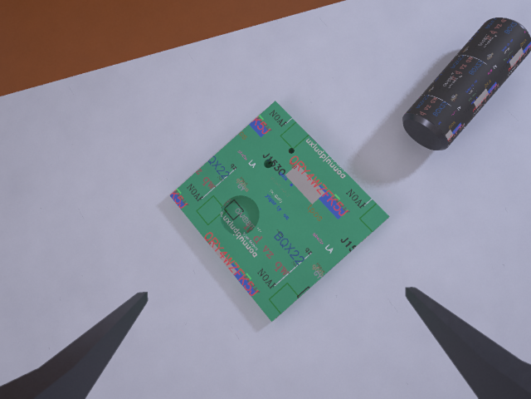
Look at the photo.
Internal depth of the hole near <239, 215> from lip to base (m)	0.008
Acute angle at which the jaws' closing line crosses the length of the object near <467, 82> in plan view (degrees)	47
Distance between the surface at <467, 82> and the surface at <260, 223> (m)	0.242
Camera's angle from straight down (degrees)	15
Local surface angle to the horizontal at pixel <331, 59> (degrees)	0
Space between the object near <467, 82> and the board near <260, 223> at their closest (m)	0.074
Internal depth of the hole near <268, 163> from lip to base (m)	0.009
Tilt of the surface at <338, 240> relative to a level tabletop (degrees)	0
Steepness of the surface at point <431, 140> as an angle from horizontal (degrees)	90
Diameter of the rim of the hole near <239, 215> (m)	0.043
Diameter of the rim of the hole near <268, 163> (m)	0.010
